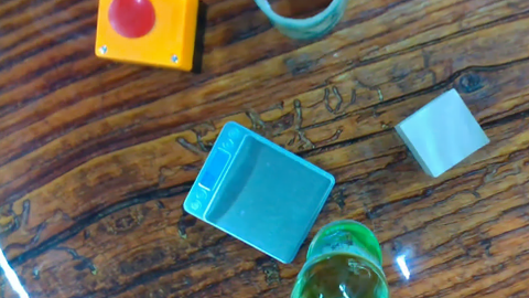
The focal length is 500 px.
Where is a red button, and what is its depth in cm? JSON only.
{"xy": [132, 17], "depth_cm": 42.6}
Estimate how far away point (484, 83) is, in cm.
50.2
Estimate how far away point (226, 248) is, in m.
0.527
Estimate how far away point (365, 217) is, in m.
0.520
